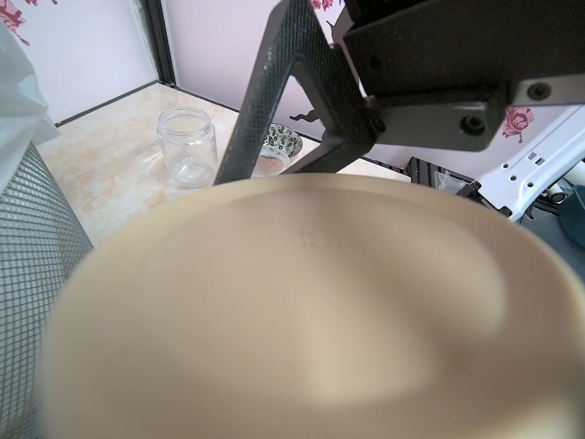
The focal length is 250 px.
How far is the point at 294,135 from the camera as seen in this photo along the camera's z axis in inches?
21.47

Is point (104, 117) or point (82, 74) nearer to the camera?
point (104, 117)

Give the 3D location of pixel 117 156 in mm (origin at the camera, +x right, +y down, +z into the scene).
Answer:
(-303, -105, 458)

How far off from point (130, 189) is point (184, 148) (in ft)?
0.359

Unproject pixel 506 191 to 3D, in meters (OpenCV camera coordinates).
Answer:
(0.275, -0.034, 0.285)

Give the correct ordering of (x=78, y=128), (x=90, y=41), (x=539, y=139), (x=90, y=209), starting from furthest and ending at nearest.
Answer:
(x=90, y=41) > (x=78, y=128) > (x=90, y=209) > (x=539, y=139)

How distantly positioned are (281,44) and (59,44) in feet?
2.265

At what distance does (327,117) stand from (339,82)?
0.51 inches

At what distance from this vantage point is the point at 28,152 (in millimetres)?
142

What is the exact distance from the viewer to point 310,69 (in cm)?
8.3

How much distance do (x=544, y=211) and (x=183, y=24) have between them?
1.051 metres

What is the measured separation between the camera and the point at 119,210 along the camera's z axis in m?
0.390

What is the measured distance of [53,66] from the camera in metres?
0.524

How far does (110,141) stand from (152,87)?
8.81 inches

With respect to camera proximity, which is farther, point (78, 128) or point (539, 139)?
point (78, 128)

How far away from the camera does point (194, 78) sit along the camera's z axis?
73.2 centimetres

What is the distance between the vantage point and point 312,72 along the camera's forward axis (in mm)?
84

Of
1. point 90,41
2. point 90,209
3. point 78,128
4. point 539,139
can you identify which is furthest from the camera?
point 90,41

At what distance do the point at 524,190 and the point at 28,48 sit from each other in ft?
2.741

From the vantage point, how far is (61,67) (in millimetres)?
535

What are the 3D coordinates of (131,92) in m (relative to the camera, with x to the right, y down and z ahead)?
(-0.398, -0.298, 0.644)

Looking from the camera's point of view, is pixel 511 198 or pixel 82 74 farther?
pixel 82 74

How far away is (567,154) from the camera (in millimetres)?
247
